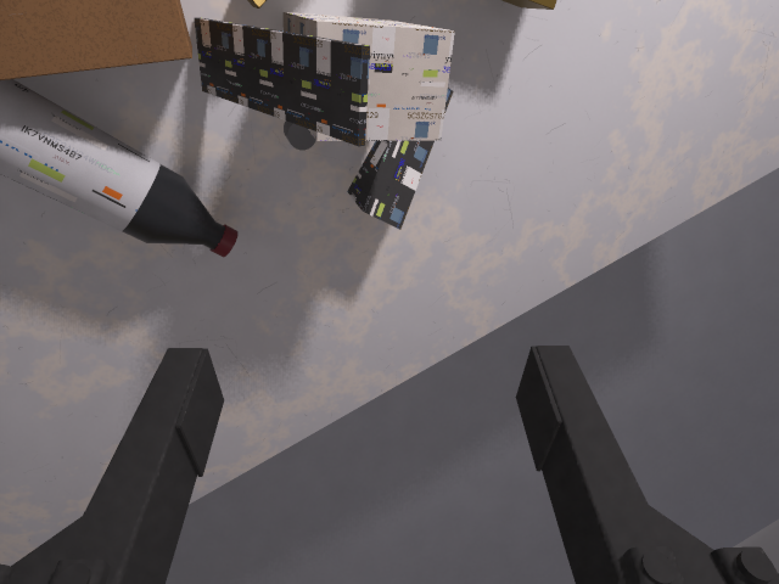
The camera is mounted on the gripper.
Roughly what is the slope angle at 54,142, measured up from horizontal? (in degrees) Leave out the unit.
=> 31
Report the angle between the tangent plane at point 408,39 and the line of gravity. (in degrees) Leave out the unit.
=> 90
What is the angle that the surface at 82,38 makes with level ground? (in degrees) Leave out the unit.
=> 0
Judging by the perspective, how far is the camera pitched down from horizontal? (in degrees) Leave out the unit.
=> 53
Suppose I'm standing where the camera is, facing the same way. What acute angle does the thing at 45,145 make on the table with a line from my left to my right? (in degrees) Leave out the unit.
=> 40
